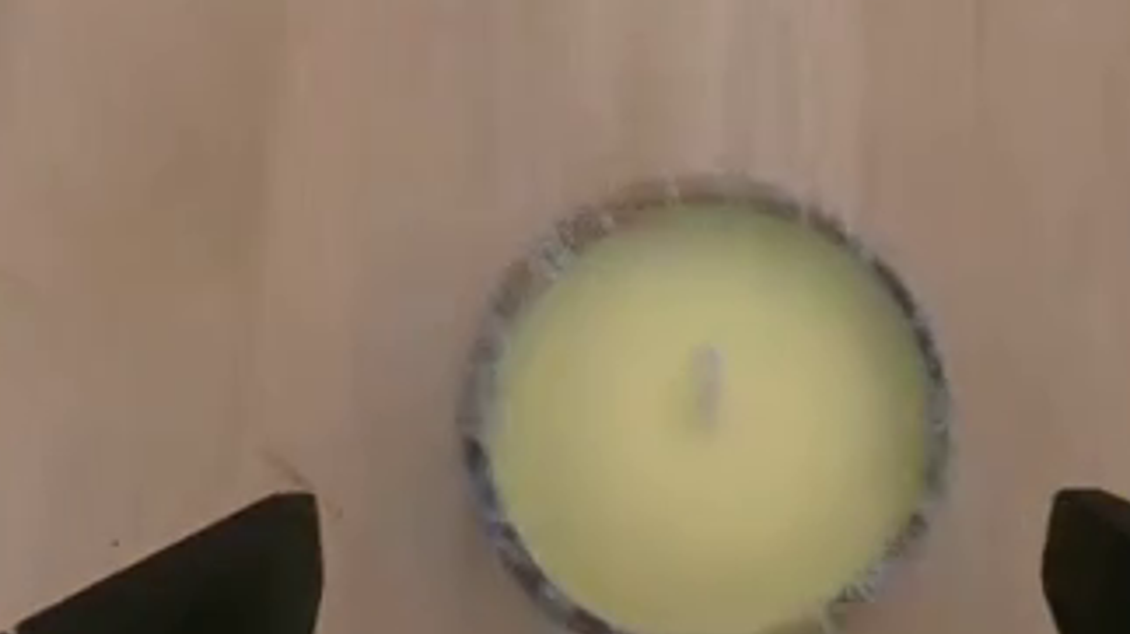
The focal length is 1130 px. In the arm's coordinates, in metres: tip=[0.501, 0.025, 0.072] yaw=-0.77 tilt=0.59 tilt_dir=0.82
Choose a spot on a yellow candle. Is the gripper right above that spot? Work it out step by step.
Yellow candle: at (711, 418)
Spot straight below the gripper: (660, 554)
Gap right in the image ≈ 0.007 m
Gap up in the image ≈ 0.017 m
Image right, in the arm's axes = (cos(yaw), sin(yaw)) = (cos(-0.77), sin(-0.77)) = (0.718, -0.696)
Image up, in the arm's axes = (-sin(yaw), cos(yaw)) = (0.696, 0.718)
Move = gap right × image right + gap up × image up = 0.007 × (0.718, -0.696) + 0.017 × (0.696, 0.718) = (0.017, 0.007) m
New position = tip + move = (0.501, 0.025) + (0.017, 0.007) = (0.518, 0.032) m
Distance to move = √(0.017² + 0.007²) = 0.018 m
Lined up (within 0.02 m)? 0.018 < 0.02, so yes
